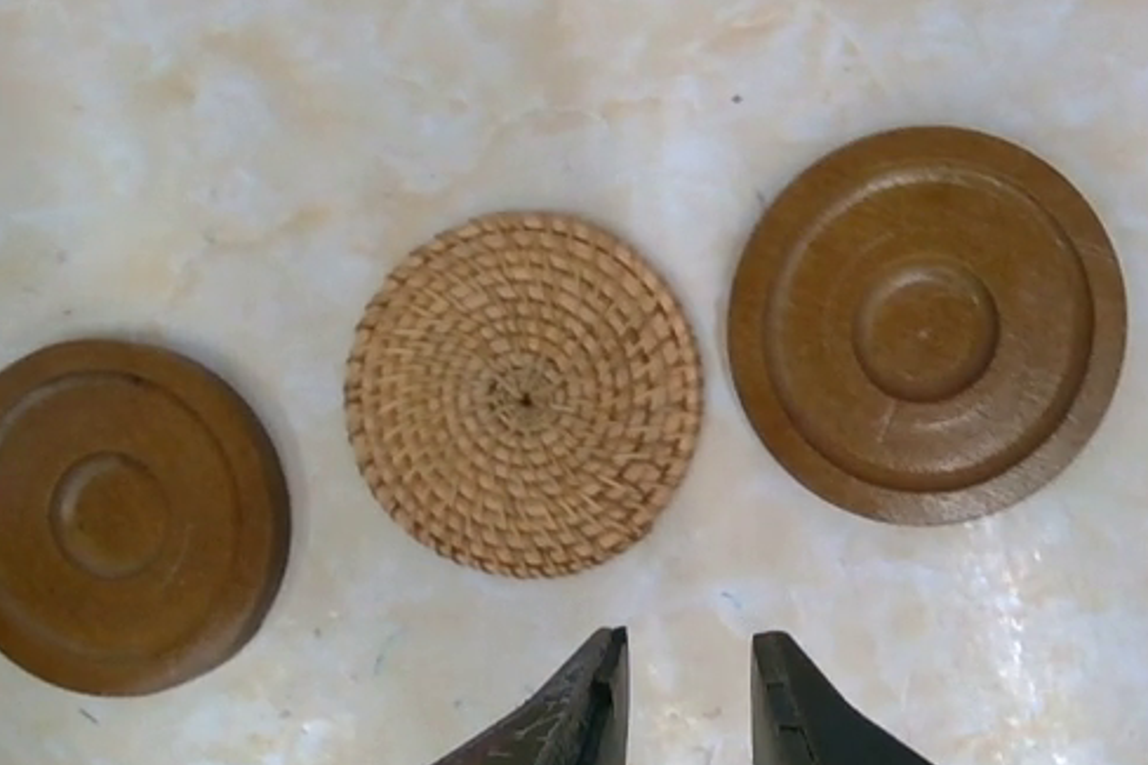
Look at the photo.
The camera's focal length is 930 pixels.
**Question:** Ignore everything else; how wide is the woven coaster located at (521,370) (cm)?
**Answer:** 10.5 centimeters

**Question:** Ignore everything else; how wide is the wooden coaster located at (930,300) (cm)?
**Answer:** 10.8 centimeters

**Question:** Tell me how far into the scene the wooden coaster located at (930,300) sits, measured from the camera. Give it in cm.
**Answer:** 25.7 centimeters

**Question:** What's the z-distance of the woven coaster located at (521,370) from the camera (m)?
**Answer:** 0.269 meters

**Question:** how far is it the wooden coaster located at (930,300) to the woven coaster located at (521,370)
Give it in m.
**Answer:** 0.119 meters

